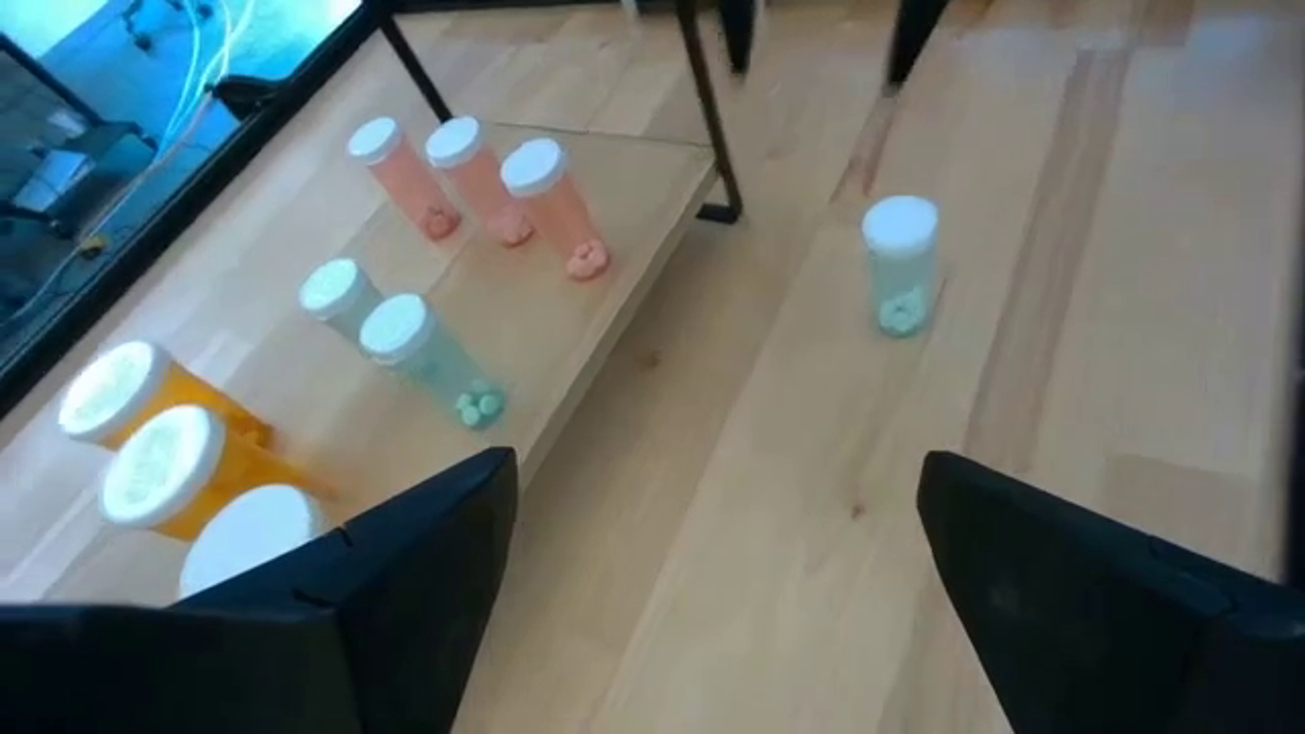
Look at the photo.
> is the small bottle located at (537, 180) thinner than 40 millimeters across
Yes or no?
yes
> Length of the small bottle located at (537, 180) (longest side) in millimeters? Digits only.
65
